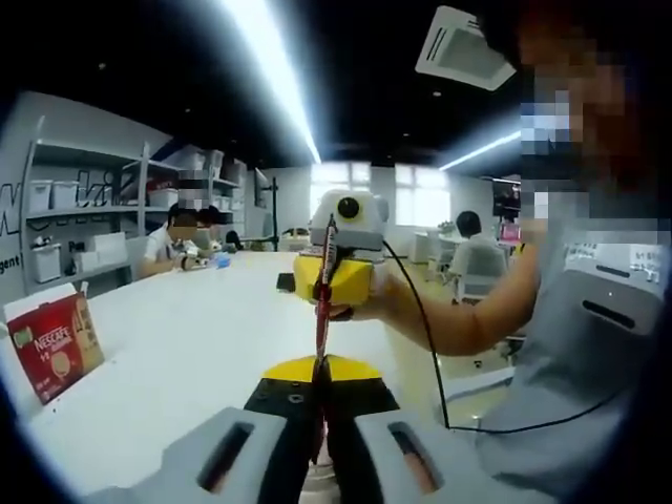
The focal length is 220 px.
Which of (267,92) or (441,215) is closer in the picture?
(267,92)

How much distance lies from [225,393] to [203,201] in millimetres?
3507

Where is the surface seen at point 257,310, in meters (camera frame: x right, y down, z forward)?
(-0.229, 0.178, 0.671)

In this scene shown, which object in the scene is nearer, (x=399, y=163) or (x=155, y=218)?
(x=155, y=218)

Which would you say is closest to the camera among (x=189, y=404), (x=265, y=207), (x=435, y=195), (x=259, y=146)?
(x=189, y=404)

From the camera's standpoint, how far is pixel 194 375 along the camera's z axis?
1.062 feet

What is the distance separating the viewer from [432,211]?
16.084ft

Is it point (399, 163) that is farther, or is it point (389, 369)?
point (399, 163)

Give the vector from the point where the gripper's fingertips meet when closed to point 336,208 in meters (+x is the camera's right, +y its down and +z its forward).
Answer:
(0.010, -0.099, 0.105)

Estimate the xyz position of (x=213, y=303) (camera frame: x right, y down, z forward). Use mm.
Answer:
(-409, 175, 698)

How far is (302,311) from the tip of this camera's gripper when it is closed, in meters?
0.575

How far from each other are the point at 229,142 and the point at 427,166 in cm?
453.5

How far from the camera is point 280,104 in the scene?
2.606 metres

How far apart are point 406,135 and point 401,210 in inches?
72.09

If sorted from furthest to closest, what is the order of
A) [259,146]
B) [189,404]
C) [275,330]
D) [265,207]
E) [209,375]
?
[259,146], [265,207], [275,330], [209,375], [189,404]

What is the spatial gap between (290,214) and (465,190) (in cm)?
447.6

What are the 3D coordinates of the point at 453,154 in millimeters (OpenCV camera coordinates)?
(2811, -2265, 4121)

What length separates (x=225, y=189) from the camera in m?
4.075

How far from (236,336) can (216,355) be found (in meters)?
0.093

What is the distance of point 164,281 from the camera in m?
0.905

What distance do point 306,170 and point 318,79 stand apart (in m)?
3.011

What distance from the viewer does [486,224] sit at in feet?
15.534

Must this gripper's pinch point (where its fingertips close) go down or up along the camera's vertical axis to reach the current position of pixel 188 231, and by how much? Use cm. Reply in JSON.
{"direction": "up", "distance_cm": 20.6}

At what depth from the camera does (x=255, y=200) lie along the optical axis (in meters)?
1.918

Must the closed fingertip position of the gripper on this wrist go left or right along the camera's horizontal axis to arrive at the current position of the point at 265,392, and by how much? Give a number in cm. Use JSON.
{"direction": "left", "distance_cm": 2.3}

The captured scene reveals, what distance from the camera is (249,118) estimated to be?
2.853m

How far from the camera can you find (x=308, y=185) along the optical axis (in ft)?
16.559
